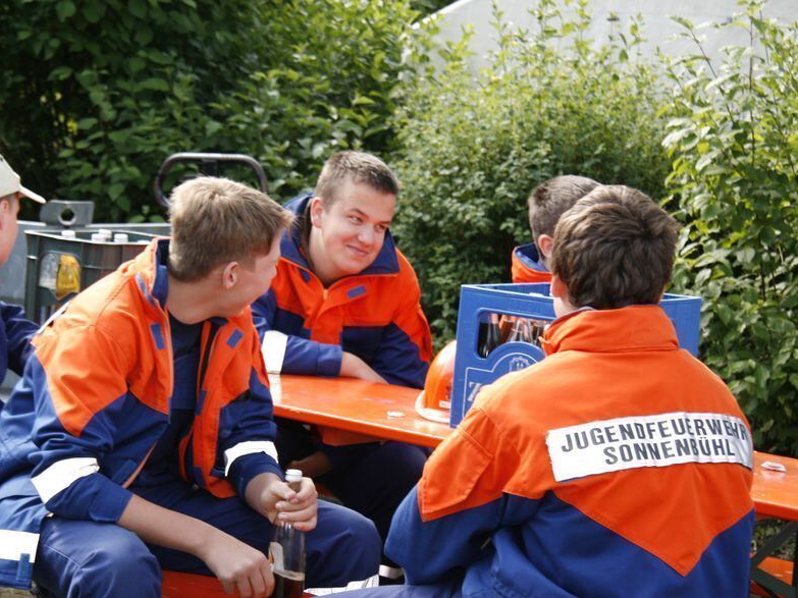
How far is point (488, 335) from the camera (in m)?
3.607
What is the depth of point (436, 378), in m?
3.982
